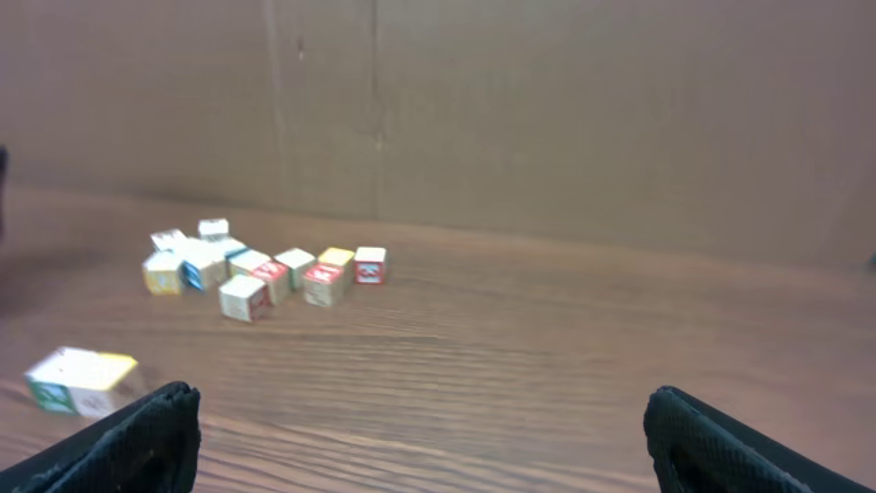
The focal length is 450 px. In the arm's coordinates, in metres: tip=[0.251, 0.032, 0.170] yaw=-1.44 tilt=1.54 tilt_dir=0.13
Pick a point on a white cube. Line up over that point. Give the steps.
White cube: pixel (86, 382)
Going straight down, the gripper lands: below the image
Error right in the image ≈ -0.230 m
Error up in the image ≈ 0.154 m
Image right, in the arm's axes = (cos(yaw), sin(yaw)) = (cos(-1.44), sin(-1.44)) = (0.130, -0.991)
Image up, in the arm's axes = (-sin(yaw), cos(yaw)) = (0.991, 0.130)
Move = error right × image right + error up × image up = -0.230 × (0.130, -0.991) + 0.154 × (0.991, 0.130) = (0.123, 0.248) m
Goal = tip + move = (0.251, 0.032) + (0.123, 0.248) = (0.374, 0.280) m
Length of the move = √(0.123² + 0.248²) = 0.277 m
Already lined up (within 0.02 m)? 0.277 ≥ 0.02, so no
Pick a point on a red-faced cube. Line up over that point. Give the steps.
Red-faced cube: pixel (370, 259)
Going straight down, the gripper lands: below the image
Error right in the image ≈ -0.062 m
Error up in the image ≈ 0.347 m
Image right, in the arm's axes = (cos(yaw), sin(yaw)) = (cos(-1.44), sin(-1.44)) = (0.130, -0.991)
Image up, in the arm's axes = (-sin(yaw), cos(yaw)) = (0.991, 0.130)
Move = error right × image right + error up × image up = -0.062 × (0.130, -0.991) + 0.347 × (0.991, 0.130) = (0.336, 0.107) m
Goal = tip + move = (0.251, 0.032) + (0.336, 0.107) = (0.587, 0.139) m
Length of the move = √(0.336² + 0.107²) = 0.353 m
Already lined up (within 0.02 m)? 0.353 ≥ 0.02, so no
